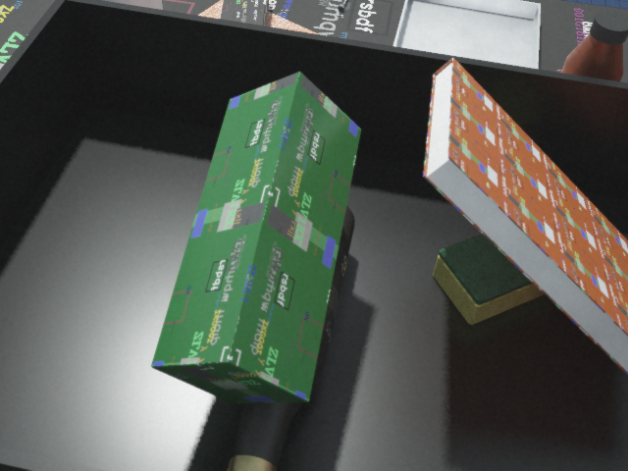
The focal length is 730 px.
### Which is closer: the box at (262, 248), the point at (368, 360)?
The box at (262, 248).

### Not the pixel distance, the real one: how far is the point at (279, 371) from the box at (262, 248) in cm?
7.1 cm.

### Work out which of the sponge at (481, 279) and the book at (548, 229) is closer to the camera.
The book.

### Is the point at (565, 104) less than 98 cm from the camera? Return a boolean.
True

### Estimate the camera's range to the point at (564, 223). Give it in cm.
49.9 cm.

### What depth does the camera see the point at (319, 400) at in cm?
51.9 cm.

